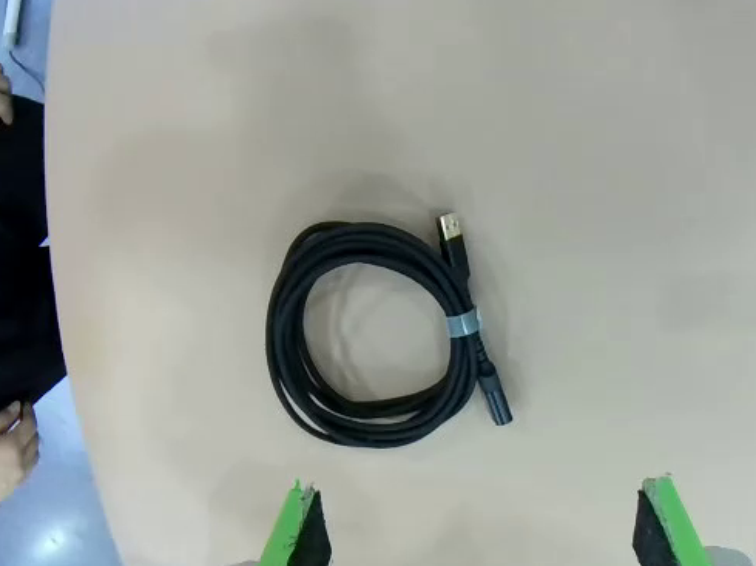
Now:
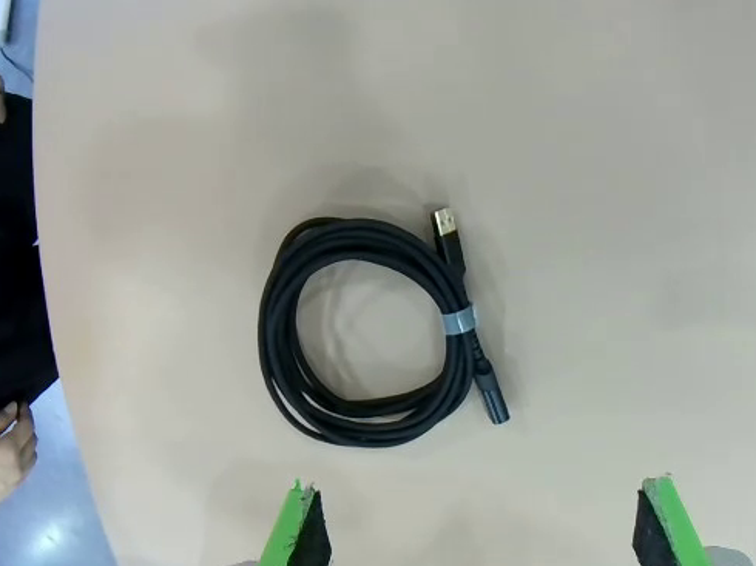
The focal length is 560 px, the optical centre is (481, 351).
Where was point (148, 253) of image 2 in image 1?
[158, 255]
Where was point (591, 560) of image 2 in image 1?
[593, 562]
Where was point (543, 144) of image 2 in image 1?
[546, 150]
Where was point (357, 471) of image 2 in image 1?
[361, 472]
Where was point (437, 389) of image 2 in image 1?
[441, 391]
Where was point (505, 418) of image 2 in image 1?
[508, 420]
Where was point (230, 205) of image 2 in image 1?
[239, 209]
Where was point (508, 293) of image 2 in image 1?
[511, 297]
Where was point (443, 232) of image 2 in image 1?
[448, 236]
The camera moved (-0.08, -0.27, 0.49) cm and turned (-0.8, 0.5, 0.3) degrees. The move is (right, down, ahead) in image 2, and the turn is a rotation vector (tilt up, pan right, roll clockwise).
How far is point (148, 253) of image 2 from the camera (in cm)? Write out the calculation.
Match in image 1: (158, 255)
Lens distortion: too large to triangulate
Depth ≈ 29.4 cm
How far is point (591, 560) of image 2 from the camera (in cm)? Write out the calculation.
Match in image 1: (593, 562)
Lens distortion: too large to triangulate
Depth ≈ 33.7 cm
